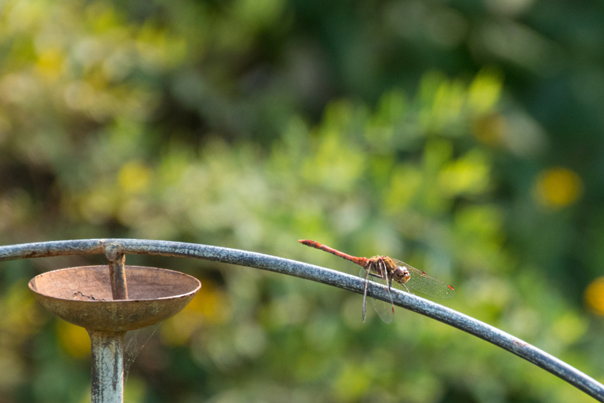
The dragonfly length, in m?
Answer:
In real life, the dragonfly is about 0.068 m long.
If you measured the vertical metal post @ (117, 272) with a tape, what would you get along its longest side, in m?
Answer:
A ruler laid along the vertical metal post @ (117, 272) would read about 0.017 m.
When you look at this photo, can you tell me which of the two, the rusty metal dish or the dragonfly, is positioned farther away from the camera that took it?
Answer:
Of the rusty metal dish and the dragonfly, the one sitting further away is the dragonfly.
